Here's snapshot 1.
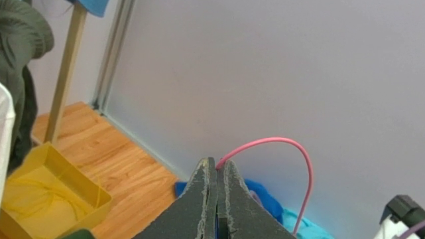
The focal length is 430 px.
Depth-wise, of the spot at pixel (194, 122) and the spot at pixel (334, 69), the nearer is the spot at pixel (334, 69).
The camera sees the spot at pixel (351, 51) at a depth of 83 centimetres.
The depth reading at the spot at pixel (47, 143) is 92 centimetres.
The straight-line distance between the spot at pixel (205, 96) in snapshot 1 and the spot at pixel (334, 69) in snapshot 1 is 33 centimetres.
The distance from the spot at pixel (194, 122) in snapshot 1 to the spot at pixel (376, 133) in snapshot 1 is 44 centimetres.
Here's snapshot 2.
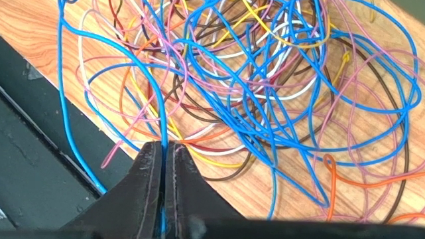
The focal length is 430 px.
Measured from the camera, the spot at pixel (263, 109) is 29 centimetres away.
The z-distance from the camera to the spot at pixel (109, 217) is 8 centimetres.
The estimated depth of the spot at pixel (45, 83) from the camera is 35 centimetres.
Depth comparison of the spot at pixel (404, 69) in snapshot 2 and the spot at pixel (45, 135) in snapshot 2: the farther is the spot at pixel (45, 135) in snapshot 2.
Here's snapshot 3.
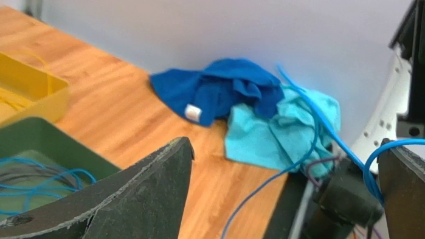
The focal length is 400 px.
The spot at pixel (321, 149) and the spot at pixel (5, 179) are 48 centimetres apart.
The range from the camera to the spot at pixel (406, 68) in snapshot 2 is 27 centimetres.
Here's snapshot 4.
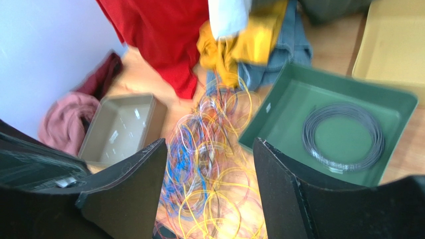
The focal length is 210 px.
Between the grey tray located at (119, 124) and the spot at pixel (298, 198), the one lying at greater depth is the grey tray located at (119, 124).
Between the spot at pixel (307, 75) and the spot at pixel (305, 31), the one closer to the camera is the spot at pixel (307, 75).
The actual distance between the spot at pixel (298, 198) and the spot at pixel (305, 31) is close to 51 centimetres.
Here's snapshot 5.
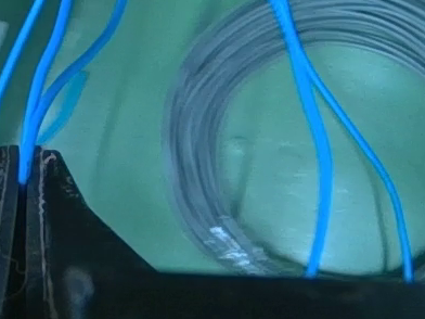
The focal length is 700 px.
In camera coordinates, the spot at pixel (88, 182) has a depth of 28 centimetres.
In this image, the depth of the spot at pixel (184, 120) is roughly 27 centimetres.
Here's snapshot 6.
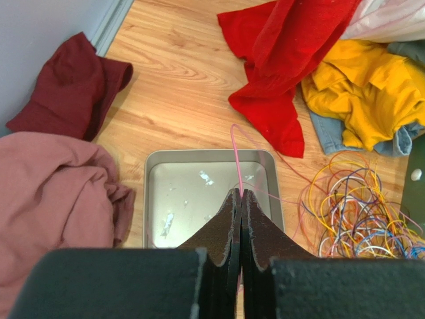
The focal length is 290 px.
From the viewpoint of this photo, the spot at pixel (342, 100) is 47 centimetres away.
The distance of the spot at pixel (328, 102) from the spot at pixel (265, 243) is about 45 centimetres.
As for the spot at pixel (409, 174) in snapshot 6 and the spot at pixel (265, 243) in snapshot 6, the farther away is the spot at pixel (409, 174) in snapshot 6.
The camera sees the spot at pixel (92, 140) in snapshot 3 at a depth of 65 centimetres.
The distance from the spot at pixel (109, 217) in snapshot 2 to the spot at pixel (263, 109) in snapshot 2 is 21 centimetres.
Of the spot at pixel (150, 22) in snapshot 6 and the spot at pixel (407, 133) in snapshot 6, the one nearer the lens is the spot at pixel (407, 133) in snapshot 6.
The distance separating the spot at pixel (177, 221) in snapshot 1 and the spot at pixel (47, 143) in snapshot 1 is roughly 90 centimetres.
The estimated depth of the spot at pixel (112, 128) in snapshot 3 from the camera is 69 centimetres.
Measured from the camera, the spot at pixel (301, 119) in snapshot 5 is 28 centimetres away.
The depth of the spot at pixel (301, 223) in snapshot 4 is 7 centimetres.
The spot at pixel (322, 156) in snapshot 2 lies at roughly 27 centimetres from the camera.
